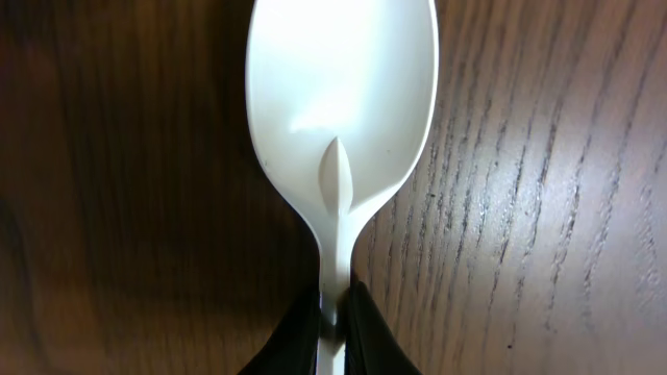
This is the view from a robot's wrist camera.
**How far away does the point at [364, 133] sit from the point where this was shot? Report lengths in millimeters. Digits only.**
78

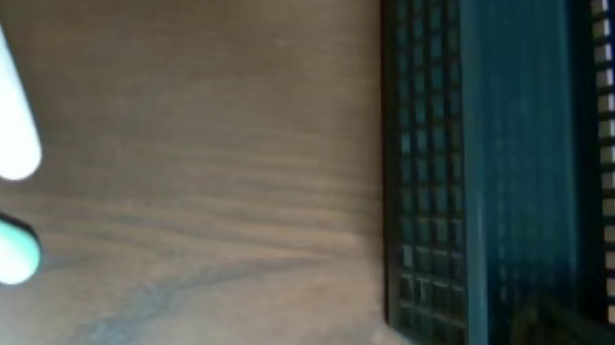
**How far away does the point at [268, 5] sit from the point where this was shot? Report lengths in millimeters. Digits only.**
313

